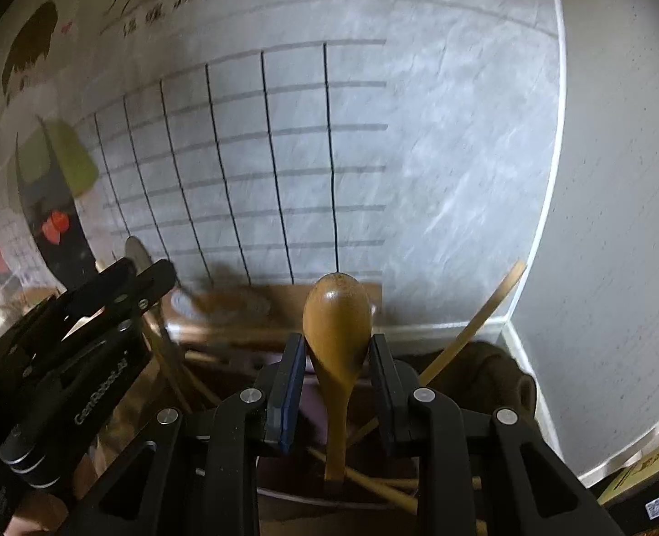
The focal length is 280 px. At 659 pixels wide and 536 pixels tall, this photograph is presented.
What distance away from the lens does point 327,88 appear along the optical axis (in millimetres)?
156

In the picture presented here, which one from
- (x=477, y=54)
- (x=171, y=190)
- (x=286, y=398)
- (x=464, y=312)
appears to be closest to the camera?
(x=286, y=398)

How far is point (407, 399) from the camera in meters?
0.076

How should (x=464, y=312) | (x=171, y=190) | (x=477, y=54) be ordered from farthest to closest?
(x=464, y=312)
(x=171, y=190)
(x=477, y=54)

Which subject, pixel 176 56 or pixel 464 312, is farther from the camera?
pixel 464 312

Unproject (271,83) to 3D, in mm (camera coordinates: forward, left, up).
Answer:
(154, 39, 122)

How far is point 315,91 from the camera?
15.8 centimetres

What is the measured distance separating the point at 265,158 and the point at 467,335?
0.176 metres

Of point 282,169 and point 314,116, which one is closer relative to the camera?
point 314,116

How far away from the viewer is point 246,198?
0.205 m

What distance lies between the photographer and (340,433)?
108 mm

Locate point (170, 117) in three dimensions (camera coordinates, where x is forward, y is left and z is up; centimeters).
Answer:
(16.4, 12.1, 11.4)

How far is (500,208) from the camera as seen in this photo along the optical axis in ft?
0.645

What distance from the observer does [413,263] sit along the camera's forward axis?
9.20 inches

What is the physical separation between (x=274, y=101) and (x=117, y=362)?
0.174 metres

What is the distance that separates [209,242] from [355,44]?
0.195 meters

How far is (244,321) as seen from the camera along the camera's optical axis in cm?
28.5

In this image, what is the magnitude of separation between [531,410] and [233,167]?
0.302 meters

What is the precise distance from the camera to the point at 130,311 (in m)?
0.106

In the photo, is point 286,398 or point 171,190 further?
point 171,190

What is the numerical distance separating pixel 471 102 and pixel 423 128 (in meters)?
0.042

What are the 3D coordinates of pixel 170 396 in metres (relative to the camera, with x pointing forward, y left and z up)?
(0.173, 0.123, -0.098)

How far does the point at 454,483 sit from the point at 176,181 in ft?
0.807
